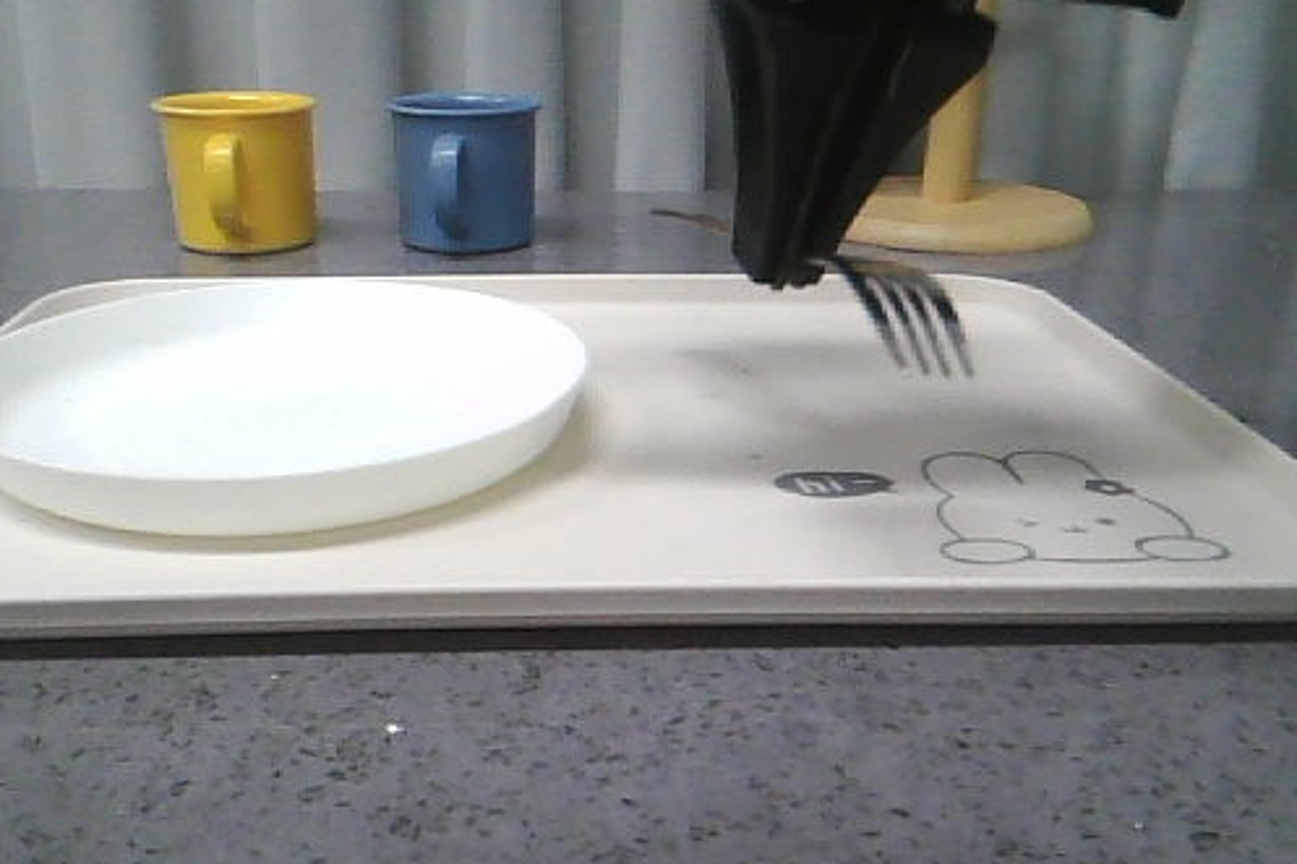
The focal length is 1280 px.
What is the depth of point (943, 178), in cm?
66.5
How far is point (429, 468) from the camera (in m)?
0.313
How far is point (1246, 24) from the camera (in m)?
0.741
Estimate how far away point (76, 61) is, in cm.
74.5
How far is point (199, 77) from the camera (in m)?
0.818
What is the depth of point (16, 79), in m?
0.813
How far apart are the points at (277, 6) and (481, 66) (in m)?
0.119
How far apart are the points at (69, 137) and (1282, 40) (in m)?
0.760
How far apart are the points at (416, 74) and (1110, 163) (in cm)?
45.2
